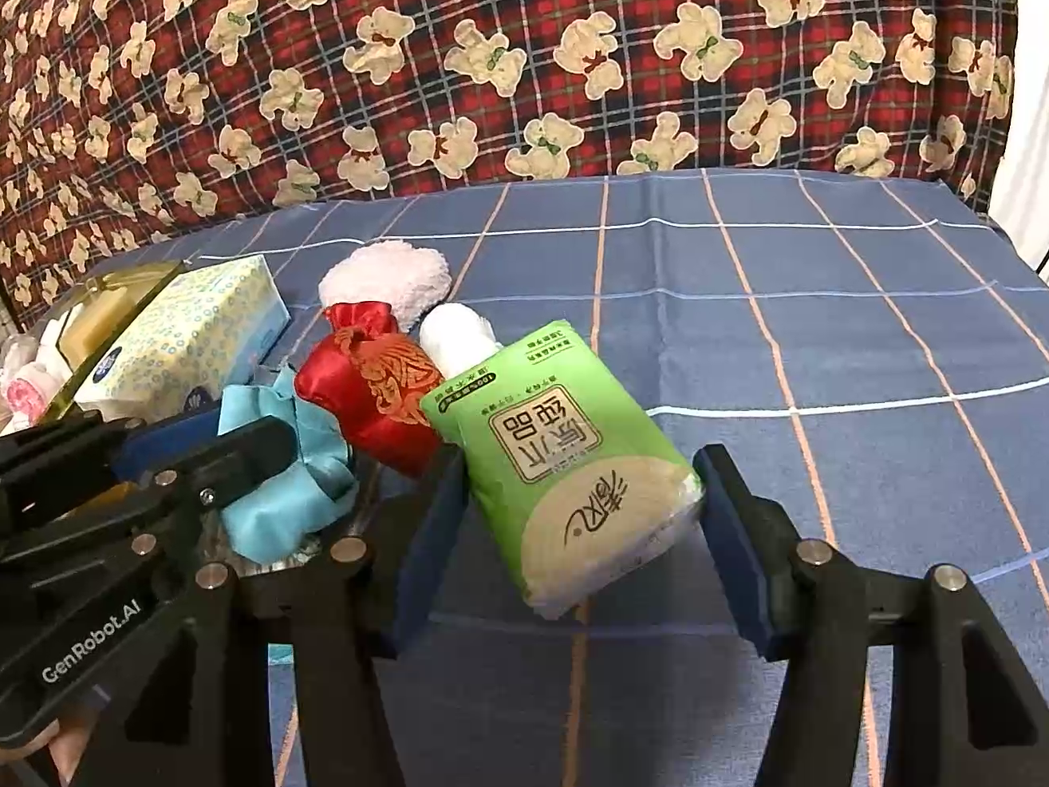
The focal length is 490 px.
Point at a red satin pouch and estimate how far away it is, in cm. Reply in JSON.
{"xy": [365, 373], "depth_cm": 16.2}
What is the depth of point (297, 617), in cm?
5.6
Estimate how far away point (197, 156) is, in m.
0.41
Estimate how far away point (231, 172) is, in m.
0.43
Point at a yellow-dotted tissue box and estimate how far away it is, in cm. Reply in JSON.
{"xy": [202, 337], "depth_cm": 20.1}
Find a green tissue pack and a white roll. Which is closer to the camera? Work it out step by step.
Green tissue pack: pixel (582, 492), depth ~ 10.6 cm
White roll: pixel (459, 337), depth ~ 20.8 cm
Compare the depths: 10.6 < 20.8
Closer to the camera: green tissue pack
